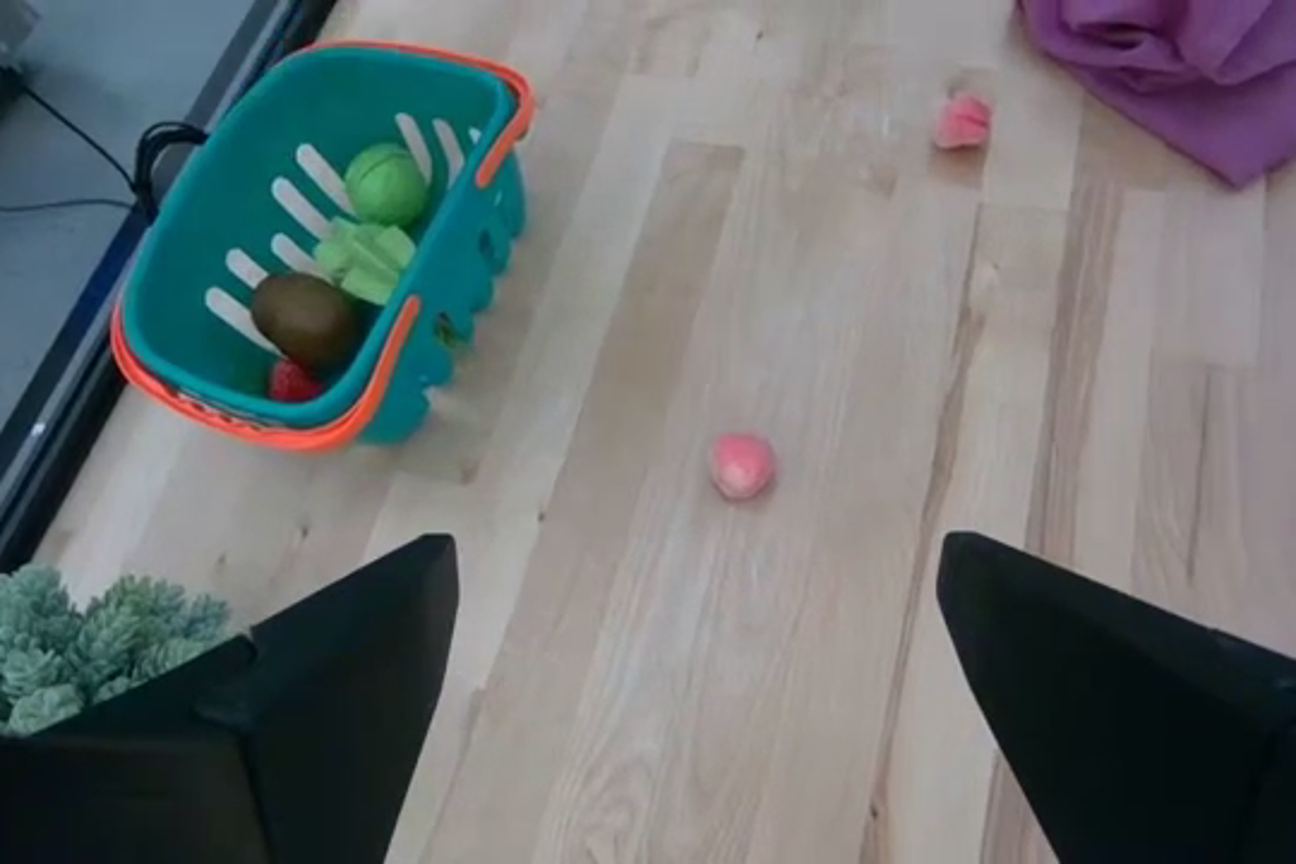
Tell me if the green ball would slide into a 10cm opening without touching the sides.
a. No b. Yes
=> b
